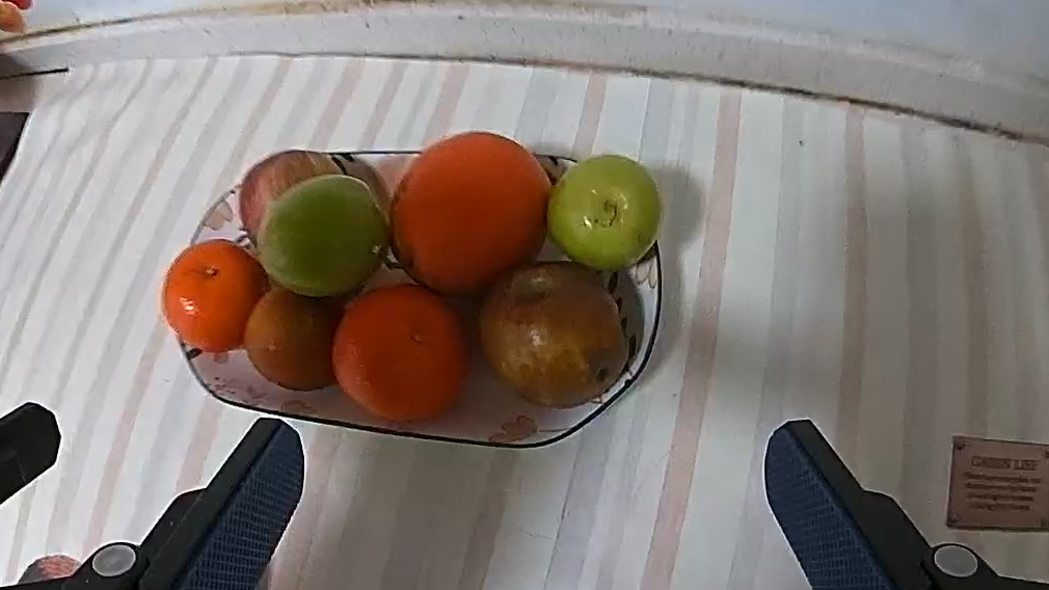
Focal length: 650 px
A gripper closing on the apple at (601, 209) needs an opening of about 4.9 centimetres.
The tray at (486, 416) lies at roughly 29.3 centimetres from the camera.
